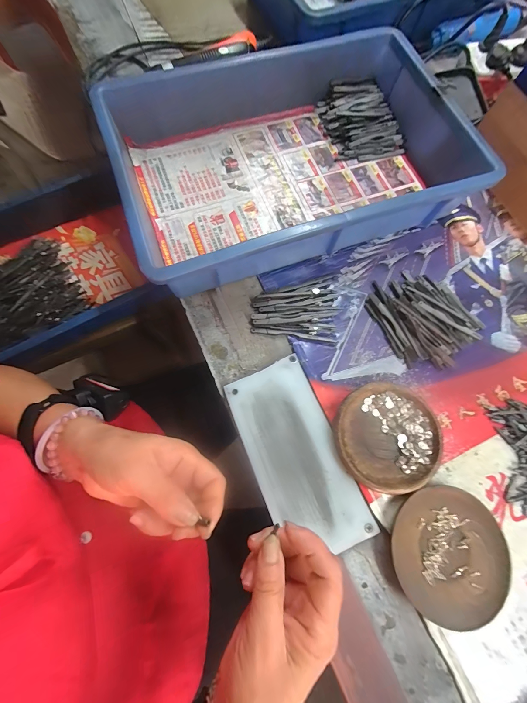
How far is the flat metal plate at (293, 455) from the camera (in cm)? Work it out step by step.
Endpoints: (253, 373), (339, 554)
True size ≈ 21.2 cm
Size in the image = √((339 - 253)² + (554 - 373)²) = 200 px
Focal length ≈ 280 px
Distance from the camera = focal length · true size / size in the image = 280 · 21.2 / 200 = 29.7 cm
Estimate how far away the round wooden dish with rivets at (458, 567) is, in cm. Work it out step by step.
Endpoints: (450, 486), (450, 630)
True size ≈ 14.3 cm
Size in the image = 630 - 486 = 144 px
Distance from the camera = focal length · true size / size in the image = 280 · 14.3 / 144 = 27.8 cm
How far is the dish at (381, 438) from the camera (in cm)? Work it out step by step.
Endpoints: (387, 381), (387, 494)
True size ≈ 12.2 cm
Size in the image = 494 - 381 = 113 px
Distance from the camera = focal length · true size / size in the image = 280 · 12.2 / 113 = 30.2 cm
